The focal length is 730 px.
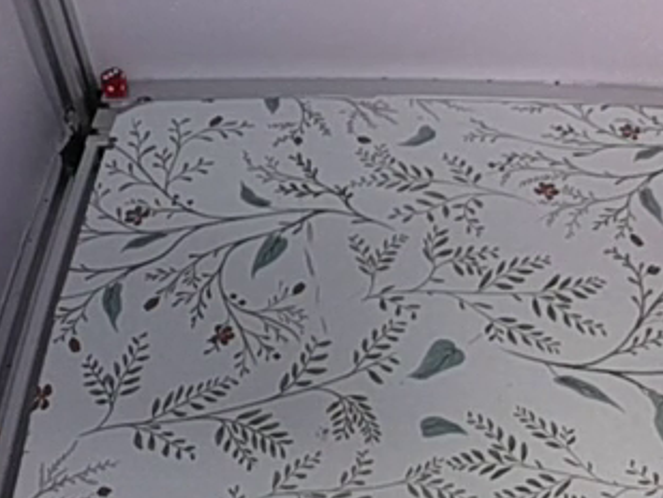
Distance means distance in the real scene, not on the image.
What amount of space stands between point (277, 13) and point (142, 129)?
0.415 feet

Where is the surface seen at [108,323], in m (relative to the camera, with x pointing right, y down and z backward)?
(-0.126, 0.042, -0.399)

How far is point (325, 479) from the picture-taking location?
343 mm

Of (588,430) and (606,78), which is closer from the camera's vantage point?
(588,430)

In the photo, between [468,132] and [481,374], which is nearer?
[481,374]

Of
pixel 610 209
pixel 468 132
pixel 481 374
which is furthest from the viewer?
pixel 468 132

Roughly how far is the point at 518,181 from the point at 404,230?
0.085 metres

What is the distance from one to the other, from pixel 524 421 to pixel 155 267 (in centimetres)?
22.6

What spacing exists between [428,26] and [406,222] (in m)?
0.161

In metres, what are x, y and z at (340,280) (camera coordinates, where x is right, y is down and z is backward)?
(0.005, 0.018, -0.415)

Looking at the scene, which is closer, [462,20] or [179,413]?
[179,413]

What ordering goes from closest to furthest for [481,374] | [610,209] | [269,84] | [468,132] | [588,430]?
[588,430] → [481,374] → [610,209] → [468,132] → [269,84]

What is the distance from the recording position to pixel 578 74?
532 mm

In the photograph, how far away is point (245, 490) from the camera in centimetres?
34.1

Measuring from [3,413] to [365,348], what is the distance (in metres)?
0.218

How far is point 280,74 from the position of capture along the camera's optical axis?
0.544 metres

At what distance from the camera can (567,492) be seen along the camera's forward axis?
13.16 inches

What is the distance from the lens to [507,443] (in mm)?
351

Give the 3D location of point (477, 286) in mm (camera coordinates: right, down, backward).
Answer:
(83, 21, -410)

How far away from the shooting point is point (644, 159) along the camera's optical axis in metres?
0.469

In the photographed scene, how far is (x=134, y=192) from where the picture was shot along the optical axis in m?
0.460

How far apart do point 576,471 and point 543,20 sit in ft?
1.045

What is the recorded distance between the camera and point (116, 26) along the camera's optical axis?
1.685ft
